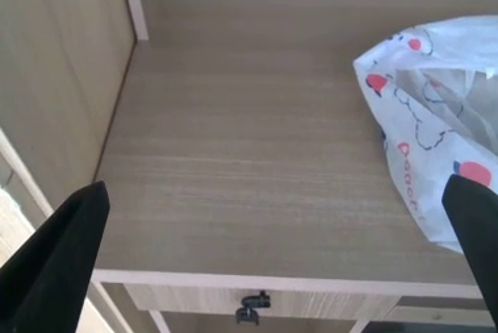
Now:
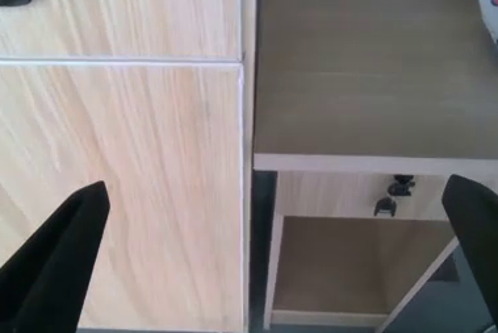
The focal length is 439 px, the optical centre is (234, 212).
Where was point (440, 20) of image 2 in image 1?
[329, 88]
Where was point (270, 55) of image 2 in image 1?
[123, 134]
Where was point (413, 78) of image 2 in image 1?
[280, 165]
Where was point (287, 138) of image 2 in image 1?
[114, 247]
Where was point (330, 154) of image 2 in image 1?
[159, 270]
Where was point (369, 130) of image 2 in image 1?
[213, 237]
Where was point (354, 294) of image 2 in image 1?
out of view
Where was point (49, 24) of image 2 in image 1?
out of view
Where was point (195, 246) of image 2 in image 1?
out of view
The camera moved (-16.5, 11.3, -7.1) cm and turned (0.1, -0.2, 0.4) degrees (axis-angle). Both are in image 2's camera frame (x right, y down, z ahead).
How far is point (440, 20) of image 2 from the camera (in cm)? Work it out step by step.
In image 1: (329, 88)
Lens distortion: small
Without the rotation = (329, 88) rotated by (-0.1, 0.2, -0.4) degrees = (330, 88)
Parallax in x = 330 − 440 = -110 px
Pixels from centre = 330 − 234 = 96 px
Depth = (focal length × move right − pixels from centre × move ahead) ÷ parallax = (439 × (-16.5) − 96 × (-7.1)) ÷ (-110) = (-7243.5 − (-681.6)) ÷ (-110) = -6561.9 ÷ (-110) = 59.7 cm
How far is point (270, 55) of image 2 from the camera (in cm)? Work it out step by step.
In image 1: (123, 134)
Lens distortion: small
Without the rotation = (123, 134) rotated by (-0.1, 0.2, -0.4) degrees = (124, 136)
Parallax in x = 124 − 270 = -146 px
Pixels from centre = 124 − 234 = -110 px
Depth = (focal length × move right − pixels from centre × move ahead) ÷ parallax = (439 × (-16.5) − (-110) × (-7.1)) ÷ (-146) = (-7243.5 − 781) ÷ (-146) = -8024.5 ÷ (-146) = 55.0 cm
